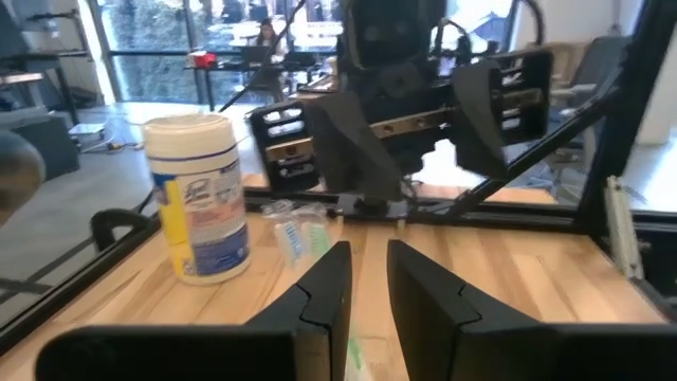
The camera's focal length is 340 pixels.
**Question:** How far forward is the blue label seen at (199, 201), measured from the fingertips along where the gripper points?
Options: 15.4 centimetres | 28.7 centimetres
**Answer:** 28.7 centimetres

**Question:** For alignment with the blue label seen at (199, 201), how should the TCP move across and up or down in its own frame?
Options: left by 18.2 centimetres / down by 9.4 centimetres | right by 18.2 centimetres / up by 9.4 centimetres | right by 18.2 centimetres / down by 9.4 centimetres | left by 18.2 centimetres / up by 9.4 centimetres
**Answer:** left by 18.2 centimetres / down by 9.4 centimetres

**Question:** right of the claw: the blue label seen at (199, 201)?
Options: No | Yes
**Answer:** No

